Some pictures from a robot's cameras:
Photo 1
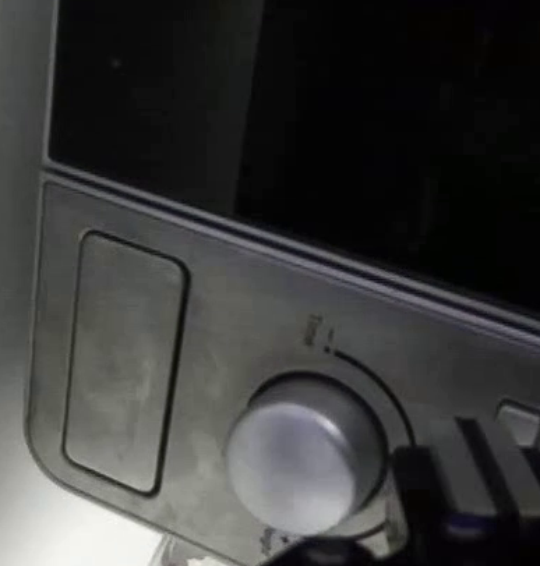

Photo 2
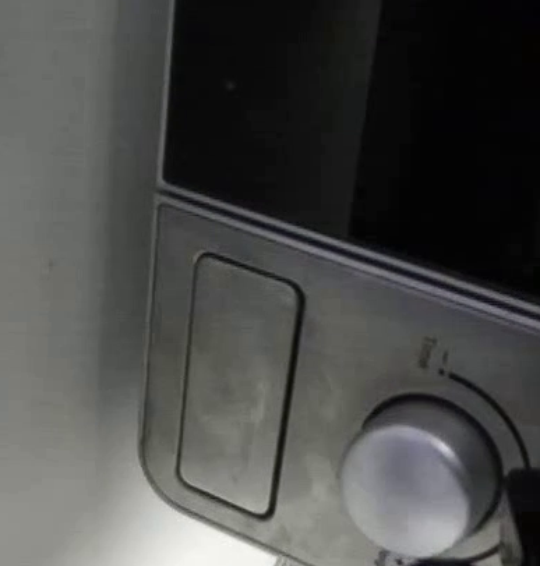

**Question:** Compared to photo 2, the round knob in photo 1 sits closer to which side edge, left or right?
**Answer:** left

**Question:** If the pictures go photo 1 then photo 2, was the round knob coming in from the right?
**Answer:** no

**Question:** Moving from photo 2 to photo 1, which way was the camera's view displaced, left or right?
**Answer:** right

